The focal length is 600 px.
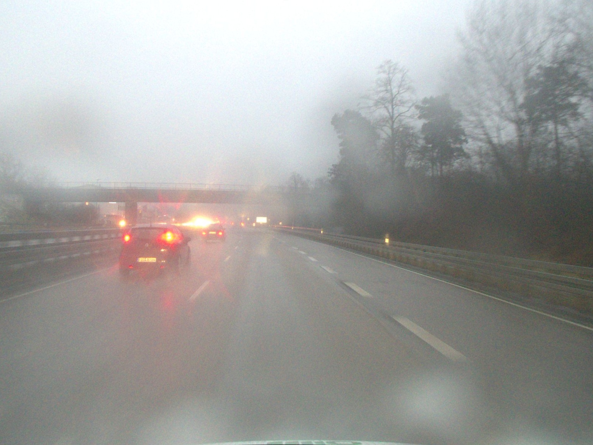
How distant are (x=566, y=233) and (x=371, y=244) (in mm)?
8956

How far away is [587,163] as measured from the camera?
125ft

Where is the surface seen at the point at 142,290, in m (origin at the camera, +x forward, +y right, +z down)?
(14.99, -3.89, 1.63)

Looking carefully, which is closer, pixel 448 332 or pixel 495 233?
pixel 448 332

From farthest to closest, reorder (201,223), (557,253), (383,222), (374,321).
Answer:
(201,223) → (383,222) → (557,253) → (374,321)

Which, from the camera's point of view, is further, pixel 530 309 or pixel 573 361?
pixel 530 309

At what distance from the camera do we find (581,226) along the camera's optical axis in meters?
25.6

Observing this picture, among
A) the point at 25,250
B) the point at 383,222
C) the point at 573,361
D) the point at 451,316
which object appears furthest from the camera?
the point at 383,222

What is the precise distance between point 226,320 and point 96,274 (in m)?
6.33

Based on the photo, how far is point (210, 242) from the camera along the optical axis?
43.7 meters

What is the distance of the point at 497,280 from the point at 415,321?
1028cm

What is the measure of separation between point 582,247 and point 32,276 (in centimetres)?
2111

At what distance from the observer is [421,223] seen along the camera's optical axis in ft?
155

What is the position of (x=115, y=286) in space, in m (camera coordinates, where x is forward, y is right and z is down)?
(14.86, -4.52, 1.52)

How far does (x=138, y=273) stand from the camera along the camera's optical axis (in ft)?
49.1

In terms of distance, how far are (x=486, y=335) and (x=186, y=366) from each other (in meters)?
4.73

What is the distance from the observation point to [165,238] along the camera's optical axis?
50.4 ft

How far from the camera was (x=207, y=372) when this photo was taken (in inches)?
244

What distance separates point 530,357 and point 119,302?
413 inches

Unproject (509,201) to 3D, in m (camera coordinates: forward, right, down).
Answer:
(33.32, 11.76, -1.11)

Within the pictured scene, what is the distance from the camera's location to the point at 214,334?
8.36 meters

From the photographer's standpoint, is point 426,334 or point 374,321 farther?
point 374,321

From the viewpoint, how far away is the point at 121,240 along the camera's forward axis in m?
15.0
